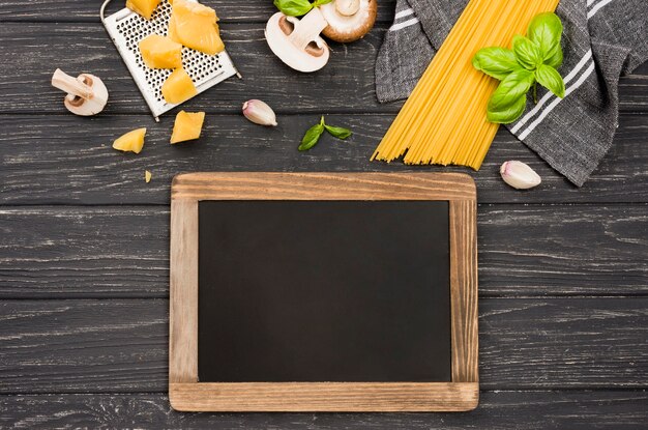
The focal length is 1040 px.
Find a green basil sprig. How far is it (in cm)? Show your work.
Pixel: (524, 67)
Endpoints: (489, 120), (559, 18)
Size in pixels = √((559 - 489)² + (120 - 18)²) = 124 px
Real size ≈ 10.1 cm
Distance from the camera = focal length · real size / size in pixels = 1040 · 10.1 / 124 = 84.7 cm
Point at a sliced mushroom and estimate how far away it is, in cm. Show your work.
Pixel: (298, 40)
Endpoints: (270, 18), (326, 62)
Size in pixels = √((326 - 270)² + (62 - 18)²) = 71 px
Real size ≈ 5.9 cm
Distance from the camera = focal length · real size / size in pixels = 1040 · 5.9 / 71 = 86.4 cm
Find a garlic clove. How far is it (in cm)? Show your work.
Pixel: (520, 175)
Endpoints: (500, 168), (539, 183)
Size in pixels = √((539 - 500)² + (183 - 168)²) = 42 px
Real size ≈ 3.5 cm
Distance from the camera = focal length · real size / size in pixels = 1040 · 3.5 / 42 = 86.7 cm
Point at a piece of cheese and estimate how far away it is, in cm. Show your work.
Pixel: (160, 52)
Endpoints: (140, 45), (181, 59)
Size in pixels = √((181 - 140)² + (59 - 45)²) = 43 px
Real size ≈ 3.6 cm
Distance from the camera = focal length · real size / size in pixels = 1040 · 3.6 / 43 = 87.1 cm
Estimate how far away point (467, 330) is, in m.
0.854
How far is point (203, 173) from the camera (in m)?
0.859
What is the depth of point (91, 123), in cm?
87.5
